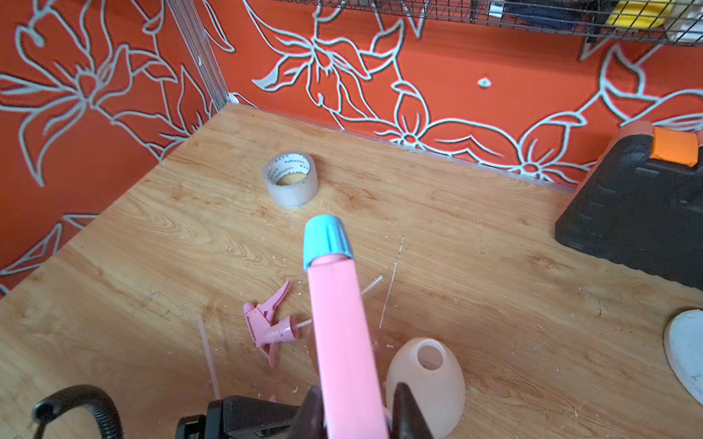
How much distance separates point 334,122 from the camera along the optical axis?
0.70 meters

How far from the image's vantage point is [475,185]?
21.60 inches

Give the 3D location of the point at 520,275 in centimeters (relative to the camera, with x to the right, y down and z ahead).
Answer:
(24.5, 7.6, 43.6)

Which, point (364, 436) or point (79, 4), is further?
point (79, 4)

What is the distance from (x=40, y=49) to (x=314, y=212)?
0.49m

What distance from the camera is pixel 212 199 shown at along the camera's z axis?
58.7cm

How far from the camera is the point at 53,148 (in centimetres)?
55.1

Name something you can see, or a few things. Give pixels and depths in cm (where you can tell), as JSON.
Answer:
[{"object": "clear tape roll", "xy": [291, 185]}, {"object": "cream-white bottle", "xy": [427, 382], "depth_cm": 24.3}, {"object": "black tool case", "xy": [690, 226], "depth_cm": 32.4}, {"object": "all-pink nozzle", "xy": [266, 325], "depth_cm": 41.0}, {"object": "pink-and-blue spray nozzle", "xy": [340, 320], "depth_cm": 8.9}]

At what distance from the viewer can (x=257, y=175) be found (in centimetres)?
61.7

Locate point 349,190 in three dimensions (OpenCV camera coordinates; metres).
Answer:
(-0.003, -0.049, 0.569)

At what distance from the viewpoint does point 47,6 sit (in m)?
0.50

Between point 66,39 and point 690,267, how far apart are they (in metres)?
0.97

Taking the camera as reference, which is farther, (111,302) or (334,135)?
(334,135)

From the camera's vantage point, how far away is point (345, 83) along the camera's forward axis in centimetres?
62.5

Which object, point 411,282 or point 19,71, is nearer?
point 411,282

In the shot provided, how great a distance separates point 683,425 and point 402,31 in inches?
23.57

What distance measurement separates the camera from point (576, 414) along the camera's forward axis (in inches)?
12.98

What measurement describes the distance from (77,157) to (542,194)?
84.4 centimetres
